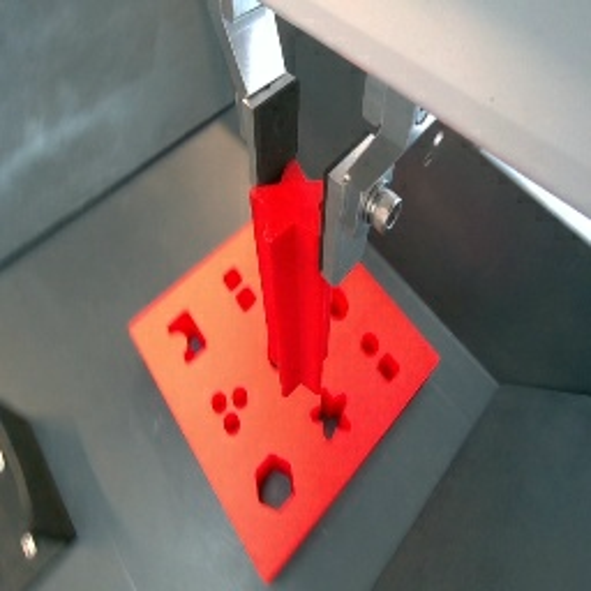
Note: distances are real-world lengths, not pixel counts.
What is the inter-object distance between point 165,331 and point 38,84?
1.034 ft

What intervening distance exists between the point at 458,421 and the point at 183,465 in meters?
0.296

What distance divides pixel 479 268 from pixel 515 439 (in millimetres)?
132

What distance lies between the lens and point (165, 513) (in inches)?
13.85

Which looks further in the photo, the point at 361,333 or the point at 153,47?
the point at 153,47

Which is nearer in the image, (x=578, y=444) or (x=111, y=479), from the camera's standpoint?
(x=578, y=444)

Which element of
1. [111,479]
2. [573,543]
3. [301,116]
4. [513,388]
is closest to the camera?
[573,543]

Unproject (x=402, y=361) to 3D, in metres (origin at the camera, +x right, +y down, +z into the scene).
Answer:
(0.116, 0.050, 0.365)

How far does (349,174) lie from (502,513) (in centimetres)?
31.0

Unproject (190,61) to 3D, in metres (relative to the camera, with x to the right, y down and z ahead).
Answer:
(-0.150, -0.269, 0.547)

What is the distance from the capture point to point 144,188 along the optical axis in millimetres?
512

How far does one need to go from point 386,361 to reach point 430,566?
14.2cm

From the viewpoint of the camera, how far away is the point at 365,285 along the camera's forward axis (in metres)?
0.399

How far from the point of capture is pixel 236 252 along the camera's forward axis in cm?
41.1

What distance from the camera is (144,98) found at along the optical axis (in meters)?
0.518

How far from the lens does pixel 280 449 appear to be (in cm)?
32.9

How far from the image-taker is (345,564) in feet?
1.108

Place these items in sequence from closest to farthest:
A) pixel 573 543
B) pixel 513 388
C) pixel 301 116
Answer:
1. pixel 573 543
2. pixel 513 388
3. pixel 301 116

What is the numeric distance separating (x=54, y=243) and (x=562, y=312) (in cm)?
58.6

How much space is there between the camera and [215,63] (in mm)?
566

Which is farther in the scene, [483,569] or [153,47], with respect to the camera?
[153,47]

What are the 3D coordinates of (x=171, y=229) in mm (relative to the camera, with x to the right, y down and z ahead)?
(-157, -66, 485)

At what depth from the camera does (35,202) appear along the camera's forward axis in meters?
0.466
